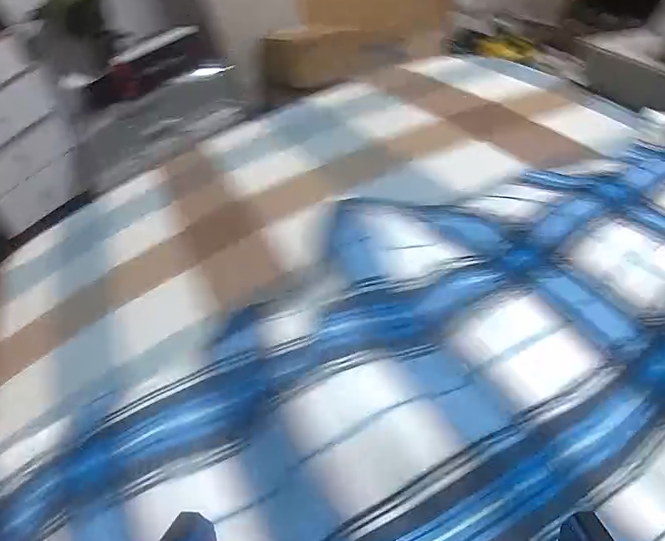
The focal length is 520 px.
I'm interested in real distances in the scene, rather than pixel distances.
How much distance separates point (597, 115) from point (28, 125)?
59.76 inches

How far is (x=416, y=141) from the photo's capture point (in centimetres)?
39.4

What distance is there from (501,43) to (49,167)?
1.505m

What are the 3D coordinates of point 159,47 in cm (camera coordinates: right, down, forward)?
(-45.9, -60.7, 122.6)

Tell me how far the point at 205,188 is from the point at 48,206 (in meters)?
1.334

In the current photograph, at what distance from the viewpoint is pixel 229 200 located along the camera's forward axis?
0.391 m

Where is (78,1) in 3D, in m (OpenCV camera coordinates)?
(-0.846, -0.940, 1.402)

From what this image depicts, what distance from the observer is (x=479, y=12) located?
1.974 m

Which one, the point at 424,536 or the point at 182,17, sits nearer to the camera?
the point at 424,536

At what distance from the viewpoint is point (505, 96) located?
0.437 m

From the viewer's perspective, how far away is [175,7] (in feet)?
5.459

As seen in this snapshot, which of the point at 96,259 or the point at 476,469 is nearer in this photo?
the point at 476,469

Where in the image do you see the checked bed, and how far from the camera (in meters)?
(236, 207), 0.379 meters

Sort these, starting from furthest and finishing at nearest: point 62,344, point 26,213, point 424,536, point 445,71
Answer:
point 26,213, point 445,71, point 62,344, point 424,536

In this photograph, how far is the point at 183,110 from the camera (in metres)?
1.310

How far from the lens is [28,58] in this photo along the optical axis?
1344mm

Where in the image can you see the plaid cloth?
[469,418]

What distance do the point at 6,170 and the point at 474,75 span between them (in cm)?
144.4

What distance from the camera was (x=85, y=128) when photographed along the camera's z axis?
1.233m
